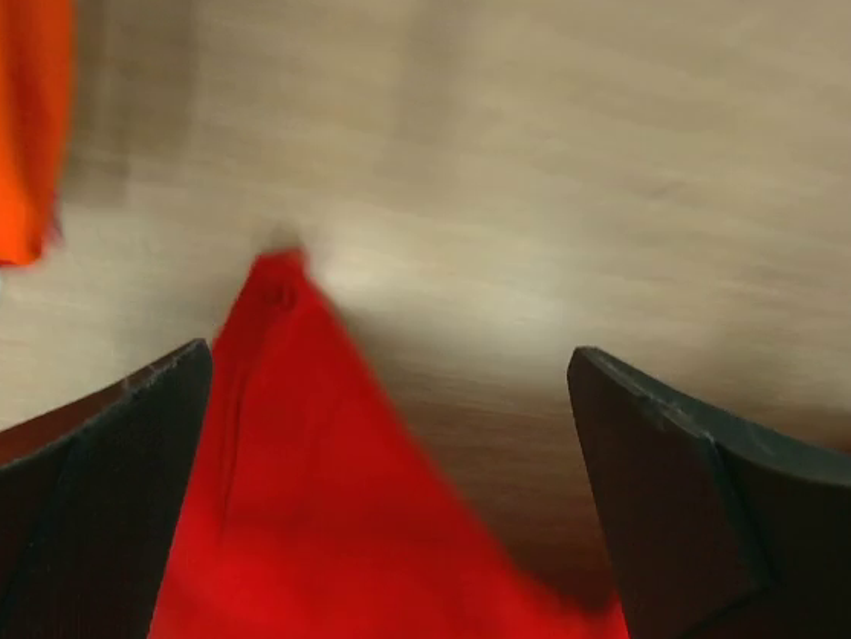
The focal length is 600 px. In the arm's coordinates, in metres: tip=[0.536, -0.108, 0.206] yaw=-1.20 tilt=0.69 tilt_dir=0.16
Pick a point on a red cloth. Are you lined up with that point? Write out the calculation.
Red cloth: at (324, 535)
Going straight down, the gripper lands at: (343, 247)
Gap right in the image ≈ -0.015 m
Gap up in the image ≈ -0.171 m
Image right, in the arm's axes = (cos(yaw), sin(yaw)) = (cos(-1.20), sin(-1.20)) = (0.362, -0.932)
Image up, in the arm's axes = (-sin(yaw), cos(yaw)) = (0.932, 0.362)
Move = gap right · image right + gap up · image up = -0.015 · (0.362, -0.932) + (-0.171) · (0.932, 0.362) = (-0.165, -0.048) m
Goal = tip + move = (0.536, -0.108) + (-0.165, -0.048) = (0.371, -0.156) m
Length of the move = √((-0.165)² + (-0.048)²) = 0.172 m
Lined up (within 0.02 m)? 0.172 ≥ 0.02, so no
